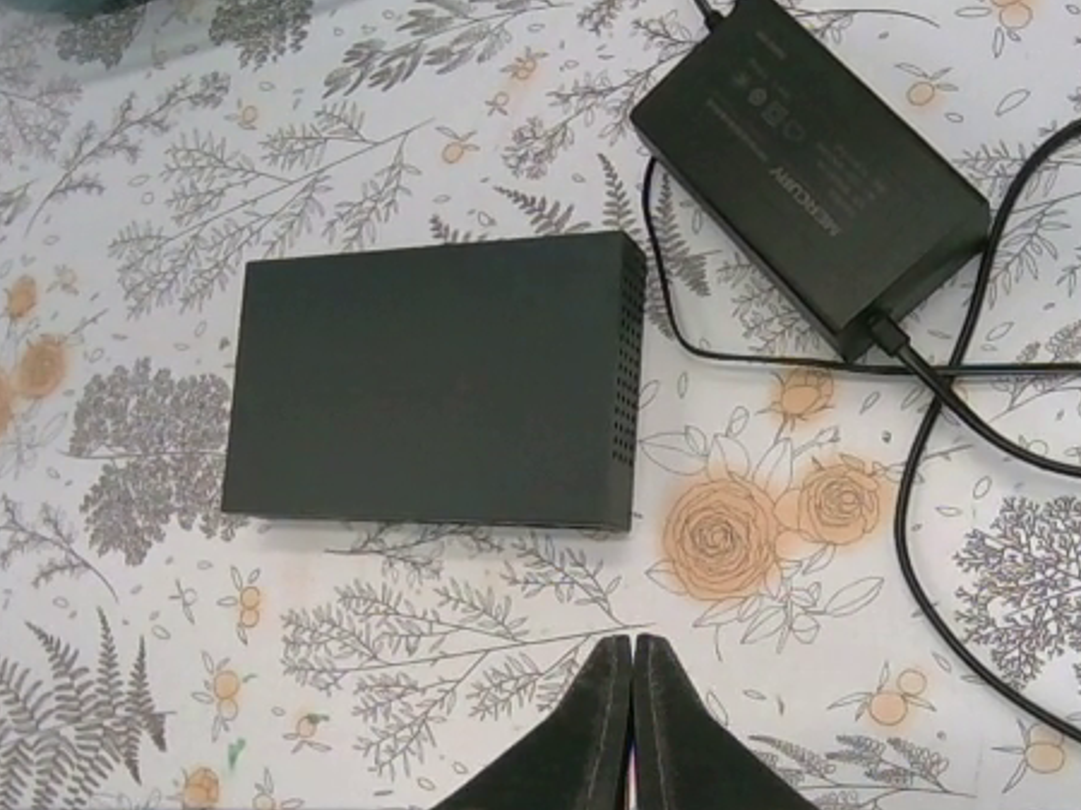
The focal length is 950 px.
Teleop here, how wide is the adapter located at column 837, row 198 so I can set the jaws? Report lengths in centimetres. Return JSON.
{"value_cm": 5.9}
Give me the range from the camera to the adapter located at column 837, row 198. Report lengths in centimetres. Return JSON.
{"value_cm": 28.1}
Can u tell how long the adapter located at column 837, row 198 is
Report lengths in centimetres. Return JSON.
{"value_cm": 10.8}
